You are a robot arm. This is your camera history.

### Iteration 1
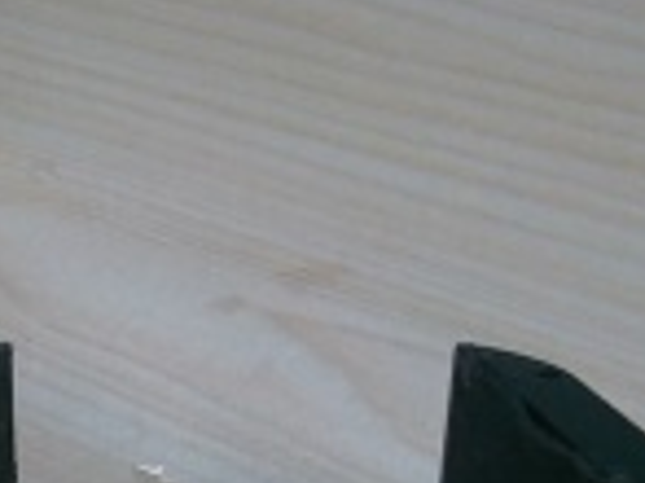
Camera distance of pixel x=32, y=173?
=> 8.3 inches
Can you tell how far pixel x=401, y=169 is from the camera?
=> 8.8 inches
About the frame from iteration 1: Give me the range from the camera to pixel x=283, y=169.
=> 8.6 inches

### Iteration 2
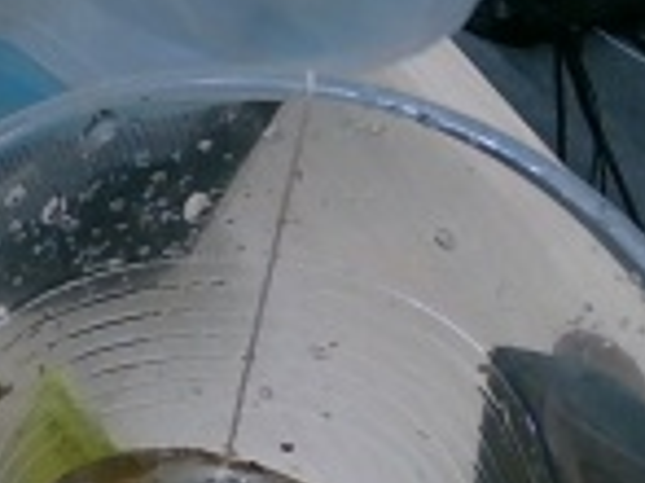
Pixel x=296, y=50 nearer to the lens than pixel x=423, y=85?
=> yes
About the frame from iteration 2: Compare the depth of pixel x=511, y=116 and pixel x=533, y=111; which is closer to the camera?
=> pixel x=511, y=116
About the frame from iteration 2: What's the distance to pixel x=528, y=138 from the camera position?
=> 21.8 inches

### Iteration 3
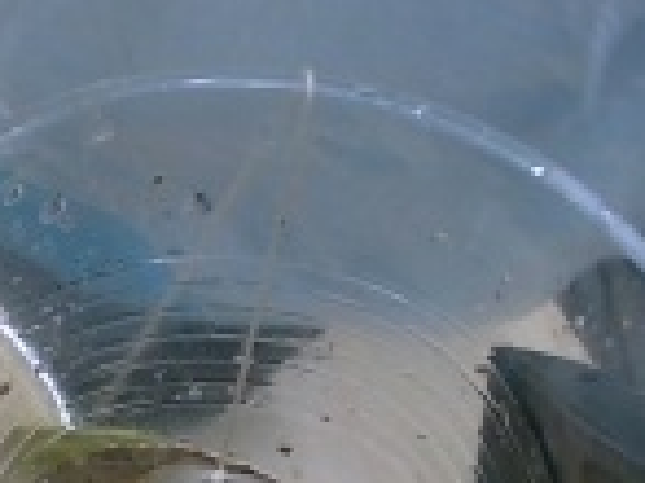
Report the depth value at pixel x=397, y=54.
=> 7.0 inches
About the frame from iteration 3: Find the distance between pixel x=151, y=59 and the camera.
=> 7.6 inches
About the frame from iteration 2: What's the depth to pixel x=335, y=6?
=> 8.8 inches

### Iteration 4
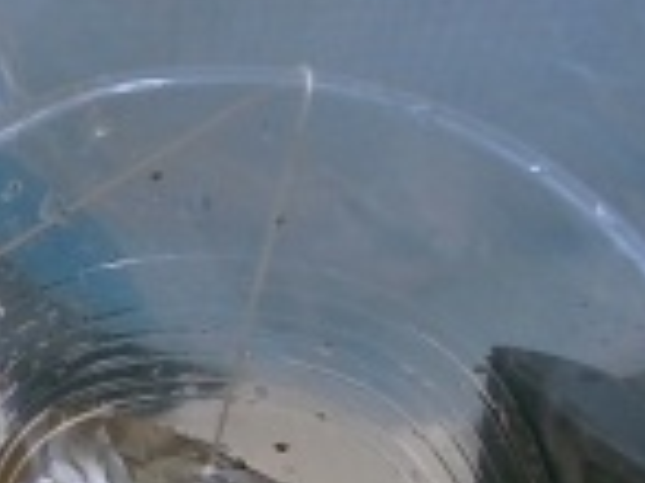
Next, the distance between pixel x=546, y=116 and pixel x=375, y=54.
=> 1.1 inches
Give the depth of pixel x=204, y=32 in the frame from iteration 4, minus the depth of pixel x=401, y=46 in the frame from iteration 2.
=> -3.2 inches
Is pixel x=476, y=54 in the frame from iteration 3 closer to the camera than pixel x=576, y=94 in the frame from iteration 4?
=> no
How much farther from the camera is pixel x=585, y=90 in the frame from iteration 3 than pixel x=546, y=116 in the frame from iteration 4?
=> 1.0 inches
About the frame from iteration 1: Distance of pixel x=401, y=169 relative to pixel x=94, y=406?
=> 3.5 inches
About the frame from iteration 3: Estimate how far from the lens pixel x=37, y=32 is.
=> 7.9 inches
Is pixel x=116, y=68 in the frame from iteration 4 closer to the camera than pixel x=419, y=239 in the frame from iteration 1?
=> yes
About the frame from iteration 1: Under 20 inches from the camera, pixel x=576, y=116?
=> yes
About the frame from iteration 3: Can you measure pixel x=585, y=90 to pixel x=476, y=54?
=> 0.8 inches
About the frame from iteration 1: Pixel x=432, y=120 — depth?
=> 9.2 inches
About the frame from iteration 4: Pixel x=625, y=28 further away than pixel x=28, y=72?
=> no
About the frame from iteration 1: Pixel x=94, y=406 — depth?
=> 6.9 inches
